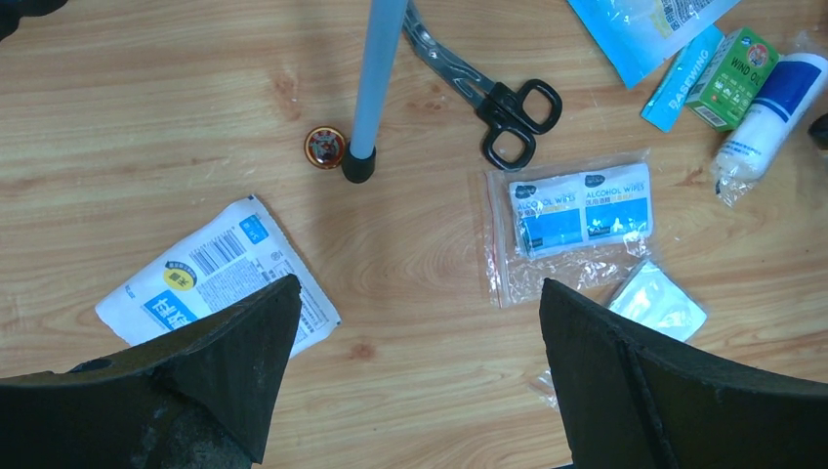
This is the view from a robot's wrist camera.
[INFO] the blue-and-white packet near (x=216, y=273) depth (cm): 25
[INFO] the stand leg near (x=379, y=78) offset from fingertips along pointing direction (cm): 9
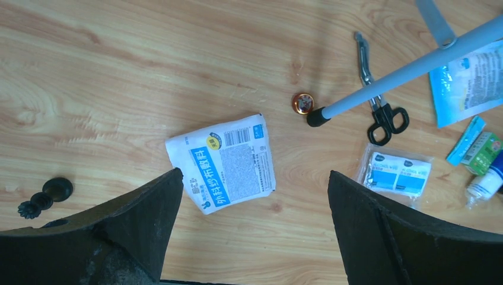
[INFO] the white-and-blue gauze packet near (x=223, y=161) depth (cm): 28
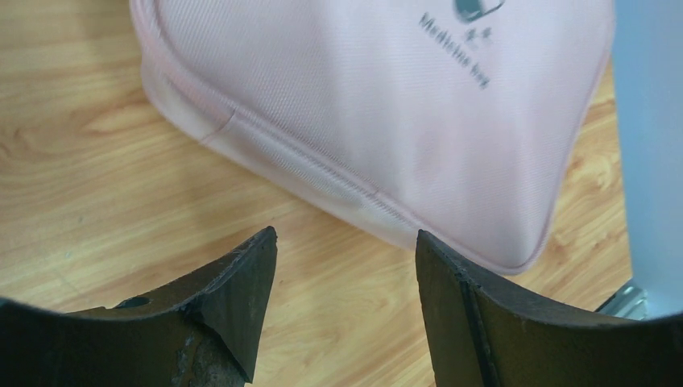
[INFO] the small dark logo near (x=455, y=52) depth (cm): 18
